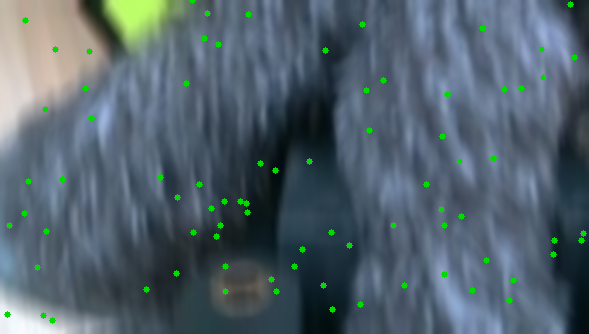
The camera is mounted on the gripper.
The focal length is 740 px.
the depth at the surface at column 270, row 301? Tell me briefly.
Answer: About 6.9 centimetres from the camera.
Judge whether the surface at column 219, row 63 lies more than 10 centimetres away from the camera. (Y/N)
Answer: N
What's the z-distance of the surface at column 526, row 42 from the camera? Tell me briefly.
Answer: Maybe 7.3 centimetres.
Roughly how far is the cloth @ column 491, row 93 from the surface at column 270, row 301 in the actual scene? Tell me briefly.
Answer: 2.9 centimetres or so.
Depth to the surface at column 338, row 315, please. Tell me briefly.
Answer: Depth: 7.6 centimetres.
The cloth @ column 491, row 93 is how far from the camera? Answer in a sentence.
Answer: Its depth is about 7.3 centimetres.
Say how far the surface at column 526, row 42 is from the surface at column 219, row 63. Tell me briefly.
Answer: Just about 3.4 centimetres.
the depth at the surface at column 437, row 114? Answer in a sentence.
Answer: That's 7.3 centimetres.
